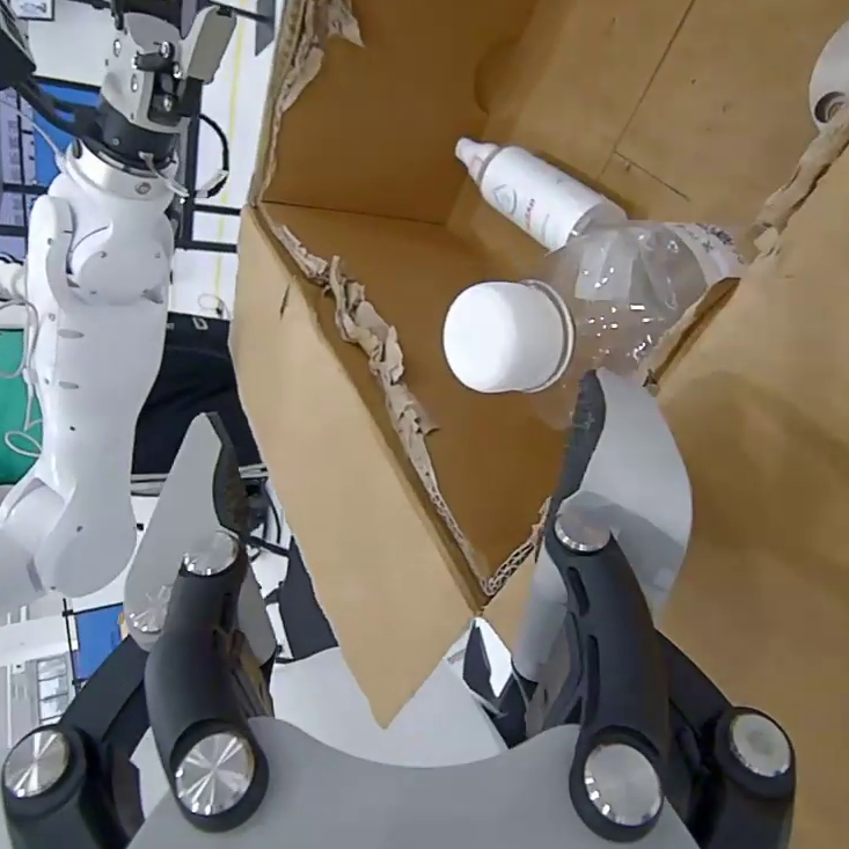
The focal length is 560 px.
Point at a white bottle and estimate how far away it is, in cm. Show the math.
Location: (519, 184)
Edges: (517, 223), (550, 166)
Apparent size = √((550 − 517)² + (223 − 166)²) = 66 px
True size ≈ 3.6 cm
Depth = focal length × true size / apparent size = 560 × 3.6 / 66 = 30.5 cm
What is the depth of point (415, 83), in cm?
33.5
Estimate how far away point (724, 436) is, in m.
0.130
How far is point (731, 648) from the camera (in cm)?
13.3
